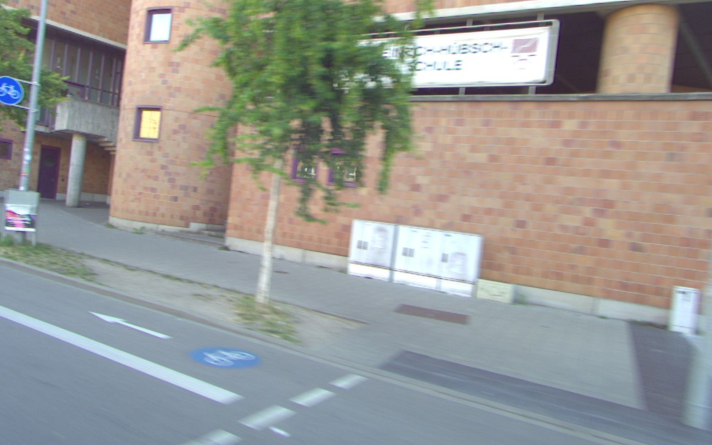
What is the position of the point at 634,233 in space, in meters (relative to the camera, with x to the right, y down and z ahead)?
(5.68, 0.22, 10.48)

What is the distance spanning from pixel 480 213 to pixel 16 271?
383 inches

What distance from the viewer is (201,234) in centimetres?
1663

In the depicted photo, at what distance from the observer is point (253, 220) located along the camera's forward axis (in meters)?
14.5

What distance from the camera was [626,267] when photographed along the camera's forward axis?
10495 millimetres

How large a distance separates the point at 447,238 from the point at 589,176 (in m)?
3.21

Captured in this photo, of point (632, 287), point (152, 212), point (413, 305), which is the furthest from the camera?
point (152, 212)

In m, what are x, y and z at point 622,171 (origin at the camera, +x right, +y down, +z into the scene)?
(5.49, -1.02, 10.59)

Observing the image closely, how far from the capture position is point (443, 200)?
12.1 metres

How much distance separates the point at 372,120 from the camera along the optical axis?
714cm

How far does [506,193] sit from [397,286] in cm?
323

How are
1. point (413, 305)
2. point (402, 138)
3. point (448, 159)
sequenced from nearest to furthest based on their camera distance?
point (402, 138)
point (413, 305)
point (448, 159)

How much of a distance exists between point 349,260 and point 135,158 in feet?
29.5

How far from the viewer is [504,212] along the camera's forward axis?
1155 centimetres

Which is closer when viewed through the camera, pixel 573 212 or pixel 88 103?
pixel 573 212

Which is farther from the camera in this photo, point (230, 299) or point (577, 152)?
point (577, 152)

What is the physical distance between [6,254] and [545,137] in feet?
38.8

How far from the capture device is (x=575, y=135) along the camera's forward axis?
1101cm

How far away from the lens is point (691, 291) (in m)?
9.79

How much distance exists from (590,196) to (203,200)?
1187 cm

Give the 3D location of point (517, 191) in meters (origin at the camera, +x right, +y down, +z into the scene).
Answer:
(3.65, -0.67, 11.42)

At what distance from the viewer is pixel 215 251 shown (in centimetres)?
1430

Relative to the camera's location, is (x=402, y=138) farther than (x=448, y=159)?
No
